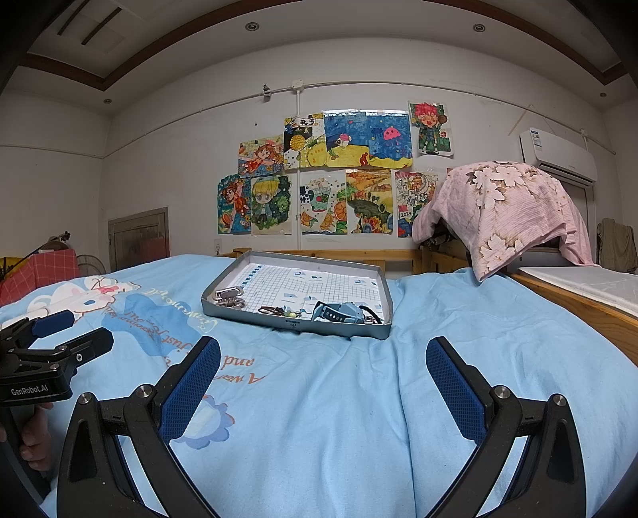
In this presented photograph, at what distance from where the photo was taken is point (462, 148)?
3.747ft

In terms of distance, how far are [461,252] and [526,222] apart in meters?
0.37

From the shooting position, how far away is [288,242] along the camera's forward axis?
139.6cm

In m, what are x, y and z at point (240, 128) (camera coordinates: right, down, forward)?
(-0.517, -0.901, 1.336)

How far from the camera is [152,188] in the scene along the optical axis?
1.51 meters

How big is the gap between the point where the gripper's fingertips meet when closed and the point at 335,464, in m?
0.11

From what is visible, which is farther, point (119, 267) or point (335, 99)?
point (119, 267)

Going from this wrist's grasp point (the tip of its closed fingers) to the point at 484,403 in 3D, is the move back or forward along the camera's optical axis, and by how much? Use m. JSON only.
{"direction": "back", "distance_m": 0.075}

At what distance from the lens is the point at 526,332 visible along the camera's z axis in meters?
0.22

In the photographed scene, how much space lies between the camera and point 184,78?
133.0cm

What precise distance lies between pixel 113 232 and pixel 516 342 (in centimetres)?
263.2

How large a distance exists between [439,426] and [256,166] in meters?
1.50

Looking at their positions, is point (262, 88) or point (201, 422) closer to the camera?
point (201, 422)

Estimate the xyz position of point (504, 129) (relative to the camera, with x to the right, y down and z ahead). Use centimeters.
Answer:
(118.5, -89.8, 105.4)

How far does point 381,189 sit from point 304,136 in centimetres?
55.0

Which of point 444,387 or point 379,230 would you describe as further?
point 379,230

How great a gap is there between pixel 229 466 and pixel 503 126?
187.7 cm

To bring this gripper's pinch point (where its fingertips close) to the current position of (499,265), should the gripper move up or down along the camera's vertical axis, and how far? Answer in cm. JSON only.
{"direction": "up", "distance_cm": 4.5}

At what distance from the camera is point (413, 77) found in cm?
110.9

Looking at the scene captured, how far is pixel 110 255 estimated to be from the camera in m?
1.71

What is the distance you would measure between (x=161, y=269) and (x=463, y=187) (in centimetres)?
89.1

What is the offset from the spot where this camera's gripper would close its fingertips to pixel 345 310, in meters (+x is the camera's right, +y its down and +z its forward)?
(0.040, 0.033, 0.273)

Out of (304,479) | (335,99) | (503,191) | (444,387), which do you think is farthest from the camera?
(335,99)

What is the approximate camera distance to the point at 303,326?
39.1 cm

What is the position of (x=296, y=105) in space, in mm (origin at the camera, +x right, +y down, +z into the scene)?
(-150, -999, 1261)

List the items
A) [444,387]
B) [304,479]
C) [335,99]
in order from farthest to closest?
[335,99]
[304,479]
[444,387]

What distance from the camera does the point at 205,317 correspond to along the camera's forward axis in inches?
15.91
